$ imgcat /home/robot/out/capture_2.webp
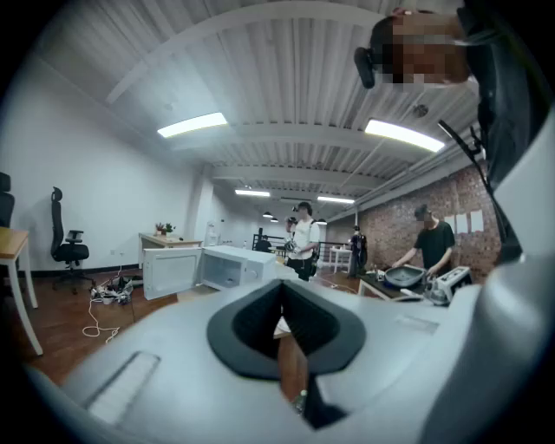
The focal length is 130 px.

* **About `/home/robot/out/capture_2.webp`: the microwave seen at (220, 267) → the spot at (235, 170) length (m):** 3.34
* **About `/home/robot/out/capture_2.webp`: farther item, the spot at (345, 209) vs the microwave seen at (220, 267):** spot at (345, 209)
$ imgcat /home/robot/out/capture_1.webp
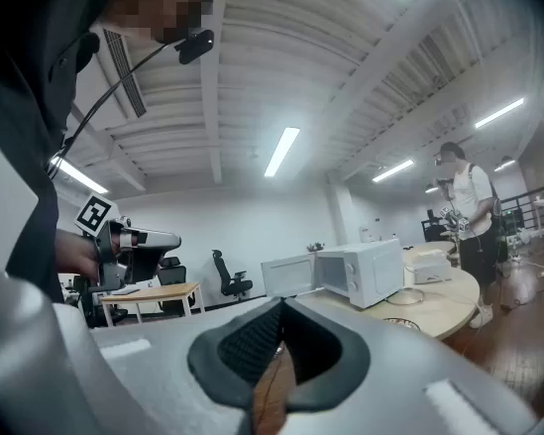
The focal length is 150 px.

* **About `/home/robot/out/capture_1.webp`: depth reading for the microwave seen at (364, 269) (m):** 0.50
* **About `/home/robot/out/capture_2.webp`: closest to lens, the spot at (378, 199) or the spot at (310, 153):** spot at (310, 153)
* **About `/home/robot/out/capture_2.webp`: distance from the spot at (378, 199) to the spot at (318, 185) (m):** 1.97
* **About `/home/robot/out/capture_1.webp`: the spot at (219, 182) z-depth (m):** 3.20
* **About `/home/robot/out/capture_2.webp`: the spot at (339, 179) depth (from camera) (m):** 3.15
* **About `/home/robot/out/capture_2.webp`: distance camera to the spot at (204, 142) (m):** 2.04
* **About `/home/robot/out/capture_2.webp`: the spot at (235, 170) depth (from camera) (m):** 3.55
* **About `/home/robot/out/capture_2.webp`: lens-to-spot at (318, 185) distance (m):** 4.22
